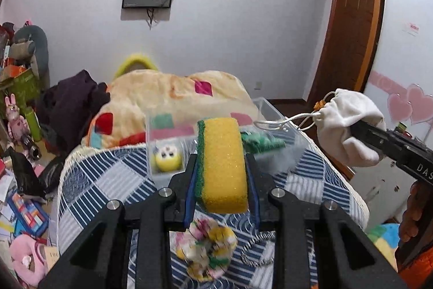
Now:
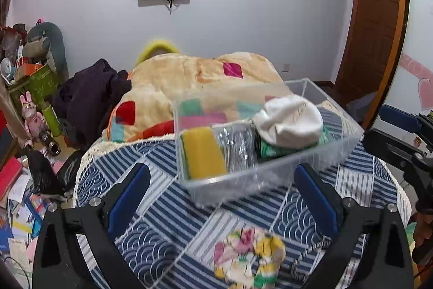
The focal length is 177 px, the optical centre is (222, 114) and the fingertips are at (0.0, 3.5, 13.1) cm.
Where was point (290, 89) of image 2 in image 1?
[257, 106]
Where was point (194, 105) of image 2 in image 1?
[165, 119]
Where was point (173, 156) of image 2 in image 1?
[145, 160]
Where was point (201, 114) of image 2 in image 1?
[171, 127]
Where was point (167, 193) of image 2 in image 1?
[140, 190]
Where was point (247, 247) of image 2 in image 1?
[202, 233]
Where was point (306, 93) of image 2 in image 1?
[262, 111]
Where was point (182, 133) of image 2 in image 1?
[152, 142]
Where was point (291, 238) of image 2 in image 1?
[242, 230]
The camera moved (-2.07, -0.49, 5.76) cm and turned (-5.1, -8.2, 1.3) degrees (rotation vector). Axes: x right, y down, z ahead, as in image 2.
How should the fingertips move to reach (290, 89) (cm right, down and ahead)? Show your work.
Match in image 1: (257, 106)
Lens distortion: too large to triangulate
Depth ≈ 32.0 cm
Right of the camera ≈ 13.0 cm
Down from the camera ≈ -4.9 cm
From the fingertips = (right, down, depth) − fingertips = (13.0, -4.9, 32.0) − (0.0, 3.5, 13.1) = (13.0, -8.4, 18.9) cm
Between the fingers? no
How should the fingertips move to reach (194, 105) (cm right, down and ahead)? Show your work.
Match in image 1: (165, 119)
Lens distortion: small
Without the rotation = (165, 119) rotated by (5.1, 8.2, -1.3) degrees = (192, 104)
Parallax in x = 192 − 194 = -2 px, too small to triangulate
Depth ≈ 28.9 cm
Right of the camera ≈ -4.7 cm
Down from the camera ≈ -1.6 cm
From the fingertips = (right, down, depth) − fingertips = (-4.7, -1.6, 28.9) − (0.0, 3.5, 13.1) = (-4.7, -5.1, 15.8) cm
Between the fingers? no
